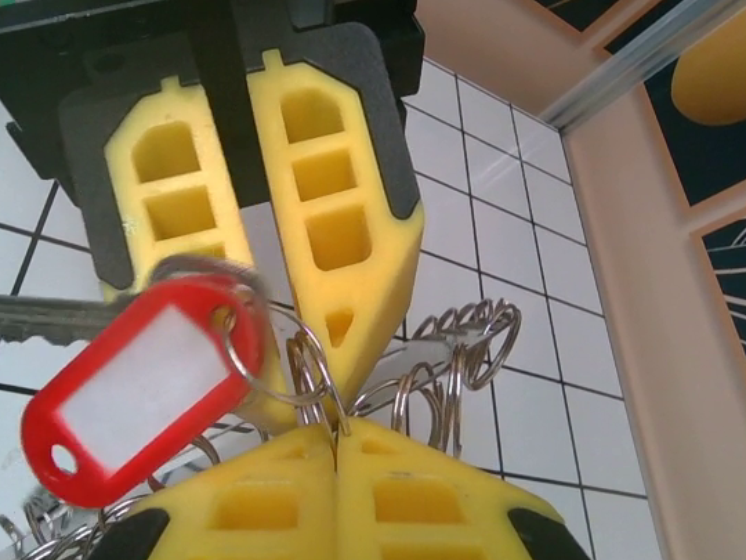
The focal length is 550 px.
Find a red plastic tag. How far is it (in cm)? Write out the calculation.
Position in the image: (138, 392)
Edge pixels: (34, 472), (243, 305)
Apparent size = sqrt((243 - 34)^2 + (472 - 305)^2) = 268 px
Real size: about 3.8 cm
Depth = focal length * real size / apparent size = 550 * 3.8 / 268 = 7.8 cm
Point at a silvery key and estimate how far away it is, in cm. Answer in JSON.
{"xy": [22, 318], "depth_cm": 9.4}
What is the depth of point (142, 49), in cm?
10.7
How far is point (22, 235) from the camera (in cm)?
35.4
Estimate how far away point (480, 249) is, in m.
0.588
